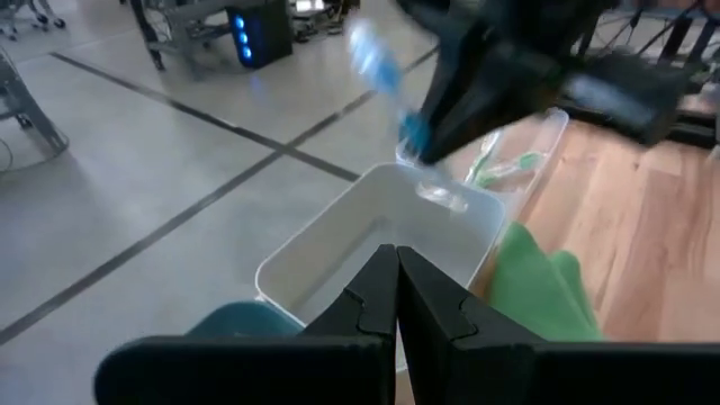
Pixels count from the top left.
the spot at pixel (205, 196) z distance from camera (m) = 1.913
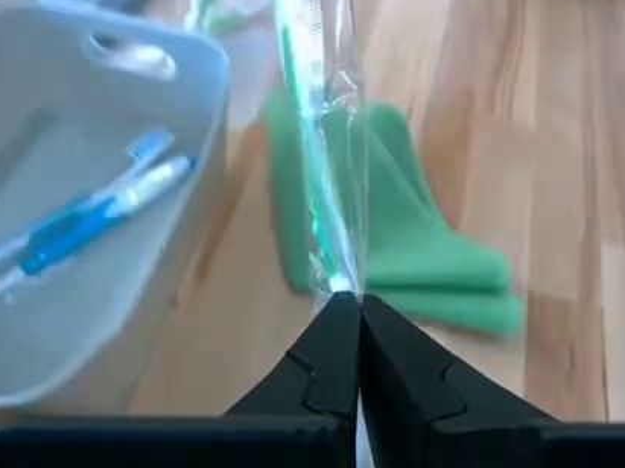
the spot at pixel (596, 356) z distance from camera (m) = 0.264
